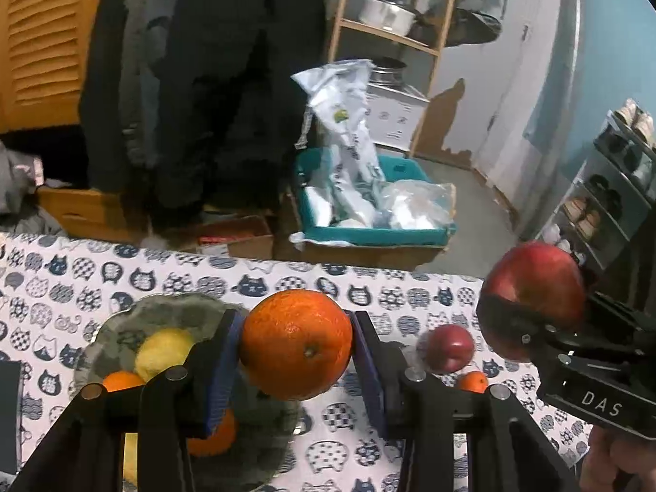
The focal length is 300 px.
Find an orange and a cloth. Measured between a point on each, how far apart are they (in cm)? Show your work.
Orange: pixel (296, 344), depth: about 9.5 cm
Cloth: pixel (344, 450), depth: about 24.4 cm
Offset across the image: about 18.7 cm
Depth offset = 24.4 - 9.5 = 14.9 cm
Total distance = sqrt(offset across the image^2 + depth offset^2) = sqrt(18.7^2 + 14.9^2) = 23.9 cm
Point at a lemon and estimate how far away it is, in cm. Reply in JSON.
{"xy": [163, 351], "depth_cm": 25.9}
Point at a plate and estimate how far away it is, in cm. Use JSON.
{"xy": [179, 308], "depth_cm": 35.1}
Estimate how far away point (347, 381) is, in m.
0.308
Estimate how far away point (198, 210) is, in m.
0.832
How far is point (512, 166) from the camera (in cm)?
142.3
